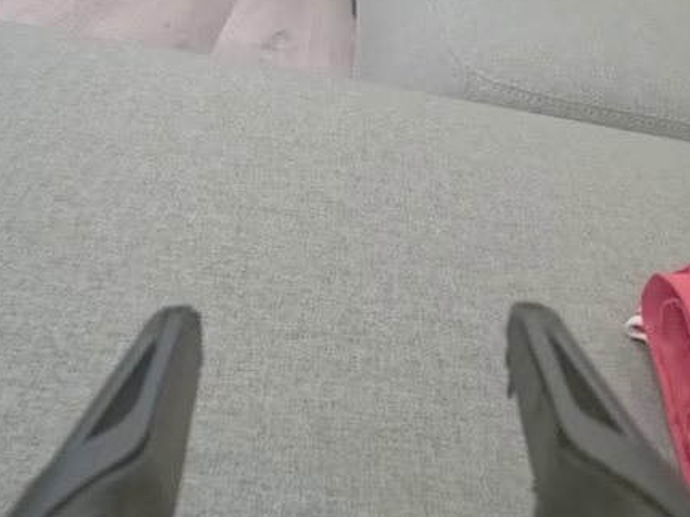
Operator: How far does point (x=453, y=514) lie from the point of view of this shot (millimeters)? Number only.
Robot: 201
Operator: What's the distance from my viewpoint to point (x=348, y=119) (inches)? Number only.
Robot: 15.4
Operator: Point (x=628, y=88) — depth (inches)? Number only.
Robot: 25.6
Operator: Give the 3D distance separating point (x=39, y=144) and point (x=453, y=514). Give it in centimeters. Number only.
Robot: 21.8
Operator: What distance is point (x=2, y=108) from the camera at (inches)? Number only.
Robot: 13.2
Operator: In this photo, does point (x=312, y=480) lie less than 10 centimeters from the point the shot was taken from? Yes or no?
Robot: No.
